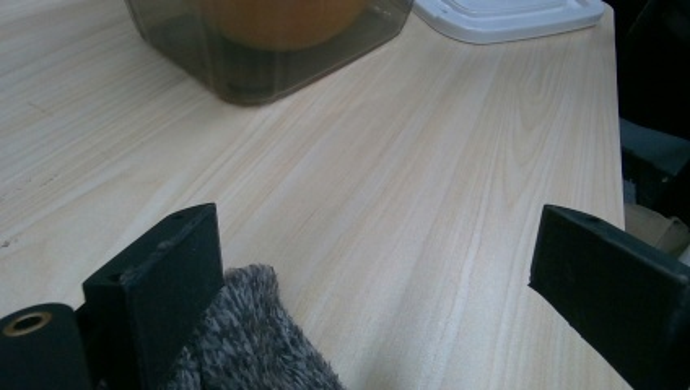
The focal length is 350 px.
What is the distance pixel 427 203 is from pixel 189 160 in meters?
0.132

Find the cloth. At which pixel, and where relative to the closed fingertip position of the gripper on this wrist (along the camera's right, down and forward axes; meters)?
(236, 342), offset (-0.044, 0.039, -0.002)

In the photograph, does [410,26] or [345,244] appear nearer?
[345,244]

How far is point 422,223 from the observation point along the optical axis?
189 millimetres

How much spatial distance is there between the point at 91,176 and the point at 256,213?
0.276ft

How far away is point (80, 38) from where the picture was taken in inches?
9.53

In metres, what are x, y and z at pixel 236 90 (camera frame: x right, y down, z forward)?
(-0.066, -0.064, 0.214)

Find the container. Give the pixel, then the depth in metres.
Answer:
[244, 56], 0.197 metres

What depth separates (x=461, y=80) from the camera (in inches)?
11.18

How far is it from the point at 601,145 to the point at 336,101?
198mm

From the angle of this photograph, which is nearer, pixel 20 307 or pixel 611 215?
pixel 20 307

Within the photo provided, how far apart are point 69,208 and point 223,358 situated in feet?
0.387

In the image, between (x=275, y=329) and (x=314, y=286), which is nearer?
(x=275, y=329)

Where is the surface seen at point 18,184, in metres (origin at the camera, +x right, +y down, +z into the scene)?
(-0.154, -0.005, 0.166)

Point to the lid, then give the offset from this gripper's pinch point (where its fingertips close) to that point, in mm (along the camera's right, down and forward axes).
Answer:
[503, 17], offset (142, -178, 223)

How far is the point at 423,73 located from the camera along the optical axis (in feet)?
0.921

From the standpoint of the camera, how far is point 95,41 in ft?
0.794

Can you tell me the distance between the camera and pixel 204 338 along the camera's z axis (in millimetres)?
102

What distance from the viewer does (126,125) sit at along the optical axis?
0.653 ft

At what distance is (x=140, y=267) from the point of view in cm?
6.4
